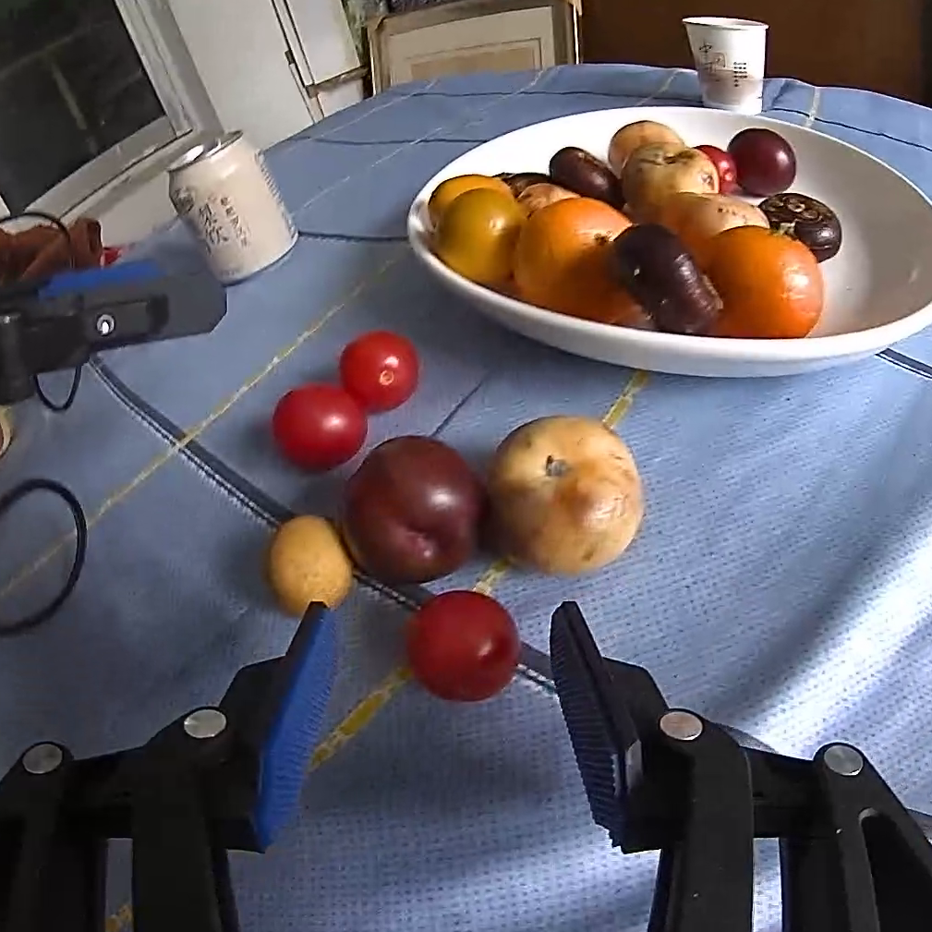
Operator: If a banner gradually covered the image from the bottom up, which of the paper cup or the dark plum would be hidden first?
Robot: the dark plum
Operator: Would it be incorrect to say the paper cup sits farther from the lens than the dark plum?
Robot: no
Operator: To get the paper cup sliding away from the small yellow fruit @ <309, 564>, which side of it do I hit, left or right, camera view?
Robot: left
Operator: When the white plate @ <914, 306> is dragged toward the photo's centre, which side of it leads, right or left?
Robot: left
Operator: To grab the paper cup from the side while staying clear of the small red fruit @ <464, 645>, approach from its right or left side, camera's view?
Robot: right
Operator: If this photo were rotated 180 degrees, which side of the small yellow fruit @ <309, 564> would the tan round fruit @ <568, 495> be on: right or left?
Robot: left
